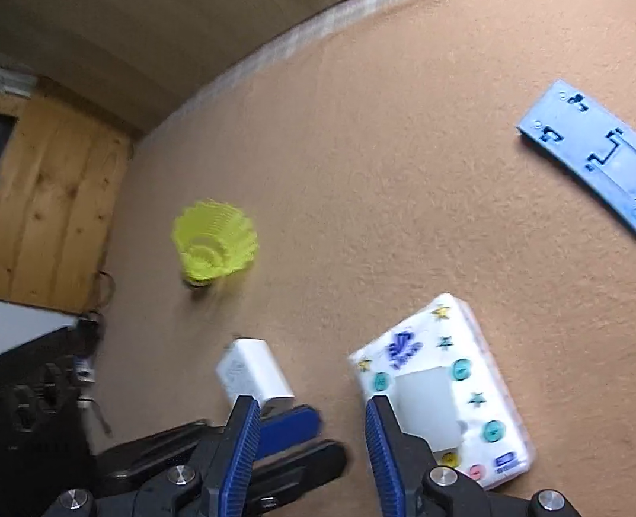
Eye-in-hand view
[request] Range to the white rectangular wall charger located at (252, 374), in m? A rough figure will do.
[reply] 0.21 metres
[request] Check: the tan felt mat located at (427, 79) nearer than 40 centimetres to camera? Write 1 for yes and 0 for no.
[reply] 1
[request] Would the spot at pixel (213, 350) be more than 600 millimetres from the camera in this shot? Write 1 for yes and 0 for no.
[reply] 0
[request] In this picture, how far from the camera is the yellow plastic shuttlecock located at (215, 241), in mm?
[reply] 283 millimetres
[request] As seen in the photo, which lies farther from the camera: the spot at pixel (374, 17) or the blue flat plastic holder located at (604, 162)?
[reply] the spot at pixel (374, 17)
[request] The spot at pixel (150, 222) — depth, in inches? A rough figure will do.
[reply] 18 inches
